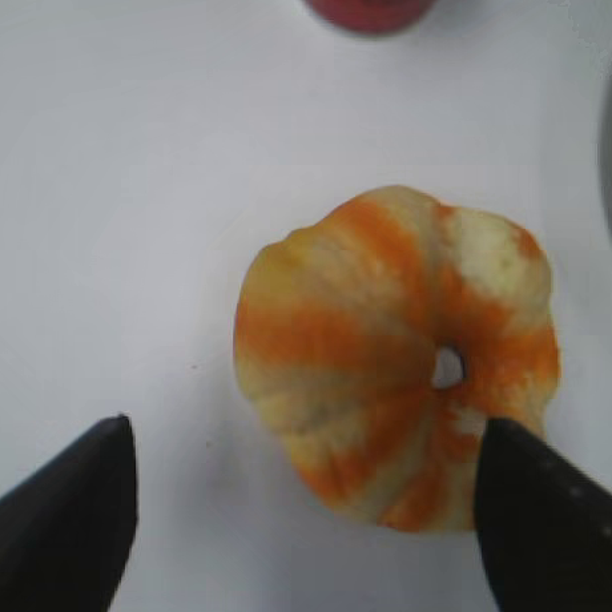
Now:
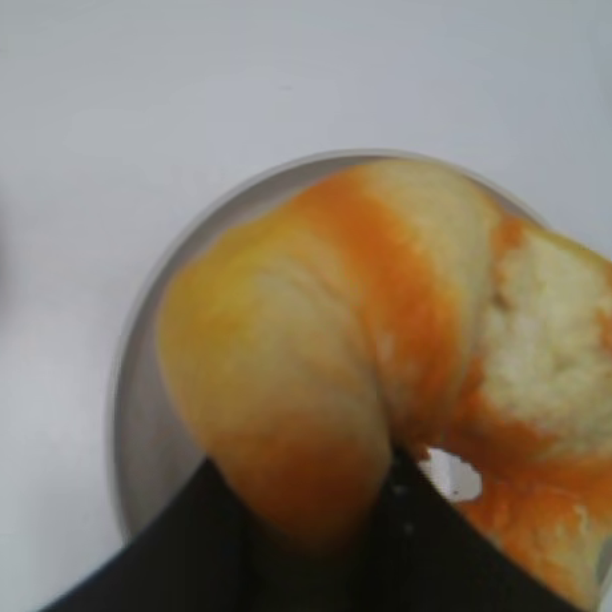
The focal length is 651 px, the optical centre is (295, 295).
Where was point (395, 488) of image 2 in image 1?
on the gripper
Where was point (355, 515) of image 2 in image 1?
on the gripper
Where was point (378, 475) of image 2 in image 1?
on the gripper
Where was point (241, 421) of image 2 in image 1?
moved
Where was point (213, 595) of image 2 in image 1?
on the gripper
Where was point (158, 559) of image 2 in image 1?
on the gripper
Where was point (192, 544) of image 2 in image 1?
on the gripper
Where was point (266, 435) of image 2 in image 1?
moved
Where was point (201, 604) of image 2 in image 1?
on the gripper
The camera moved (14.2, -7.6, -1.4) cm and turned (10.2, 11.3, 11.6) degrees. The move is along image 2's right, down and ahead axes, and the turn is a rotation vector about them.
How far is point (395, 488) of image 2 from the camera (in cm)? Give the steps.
Match in image 1: it moves with the camera, so can't triangulate
Depth by eye ≈ 9.1 cm
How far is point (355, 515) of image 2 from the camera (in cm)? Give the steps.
Match in image 1: it moves with the camera, so can't triangulate
Depth by eye ≈ 10.1 cm
